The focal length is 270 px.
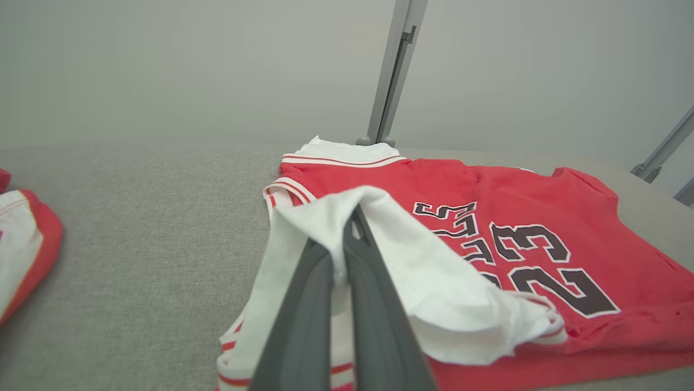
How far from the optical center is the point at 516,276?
217 mm

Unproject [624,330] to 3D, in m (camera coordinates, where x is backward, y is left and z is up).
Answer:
(-0.178, -0.201, -0.103)

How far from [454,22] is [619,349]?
1.967 ft

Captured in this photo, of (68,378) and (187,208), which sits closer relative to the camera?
(68,378)

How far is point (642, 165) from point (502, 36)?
83.3 centimetres

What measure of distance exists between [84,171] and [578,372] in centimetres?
45.7

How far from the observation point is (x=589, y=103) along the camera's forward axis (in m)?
0.724

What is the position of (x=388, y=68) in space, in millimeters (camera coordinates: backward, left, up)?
(-587, -94, 267)

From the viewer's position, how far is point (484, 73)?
632 mm

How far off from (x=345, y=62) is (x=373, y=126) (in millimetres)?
170

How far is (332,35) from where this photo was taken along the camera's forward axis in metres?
0.526

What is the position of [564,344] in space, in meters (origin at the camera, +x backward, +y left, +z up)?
(-0.172, -0.148, -0.106)

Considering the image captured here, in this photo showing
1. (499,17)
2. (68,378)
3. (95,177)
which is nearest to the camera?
(68,378)

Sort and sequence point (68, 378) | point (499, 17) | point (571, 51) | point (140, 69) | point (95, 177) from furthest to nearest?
point (571, 51), point (499, 17), point (140, 69), point (95, 177), point (68, 378)

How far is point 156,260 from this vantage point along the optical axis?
0.190 metres

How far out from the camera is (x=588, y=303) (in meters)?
0.203

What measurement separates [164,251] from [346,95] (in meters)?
0.504

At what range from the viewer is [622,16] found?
22.95 inches

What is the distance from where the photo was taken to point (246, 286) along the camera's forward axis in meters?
0.184

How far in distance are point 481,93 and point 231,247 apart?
69.0cm

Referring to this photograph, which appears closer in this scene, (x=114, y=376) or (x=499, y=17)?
(x=114, y=376)

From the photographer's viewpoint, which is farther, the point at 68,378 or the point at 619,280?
the point at 619,280

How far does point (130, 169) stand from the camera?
0.902ft
